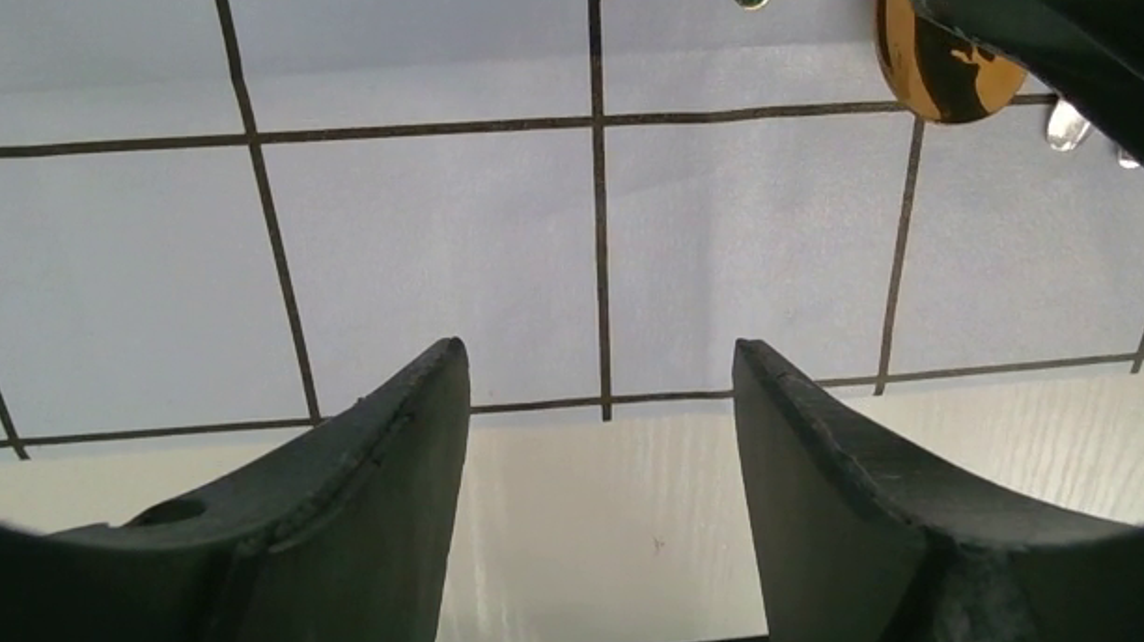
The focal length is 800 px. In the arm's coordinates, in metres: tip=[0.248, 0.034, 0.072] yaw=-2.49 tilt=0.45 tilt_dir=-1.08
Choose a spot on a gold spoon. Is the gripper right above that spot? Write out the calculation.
Gold spoon: pixel (952, 83)
Where the gripper would land: (583, 222)
Gap right in the image ≈ 0.087 m
Gap up in the image ≈ 0.038 m
Image right, in the arm's axes = (cos(yaw), sin(yaw)) = (cos(-2.49), sin(-2.49)) = (-0.795, -0.606)
Image up, in the arm's axes = (-sin(yaw), cos(yaw)) = (0.606, -0.795)
Move = gap right × image right + gap up × image up = 0.087 × (-0.795, -0.606) + 0.038 × (0.606, -0.795) = (-0.046, -0.083) m
Target = tip + move = (0.248, 0.034) + (-0.046, -0.083) = (0.202, -0.049) m
Length of the move = √((-0.046)² + (-0.083)²) = 0.095 m
Lined up (within 0.02 m)? 0.095 ≥ 0.02, so no
